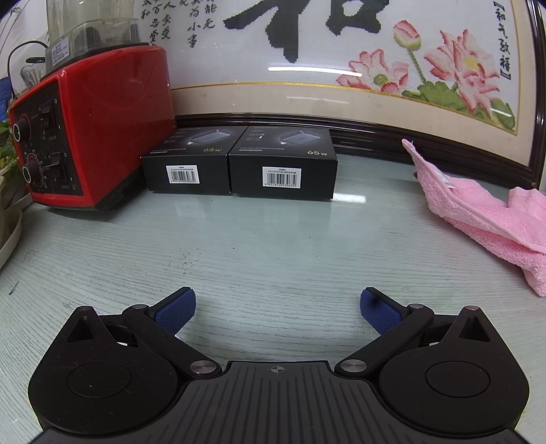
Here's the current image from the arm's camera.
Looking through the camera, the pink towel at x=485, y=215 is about 16.9 centimeters away.
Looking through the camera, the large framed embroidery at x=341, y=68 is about 28.8 centimeters away.
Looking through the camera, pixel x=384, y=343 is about 7.0 centimeters away.
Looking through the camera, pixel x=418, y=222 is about 22.3 centimeters away.
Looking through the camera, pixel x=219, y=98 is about 33.3 centimeters away.
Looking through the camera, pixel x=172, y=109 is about 29.2 centimeters away.
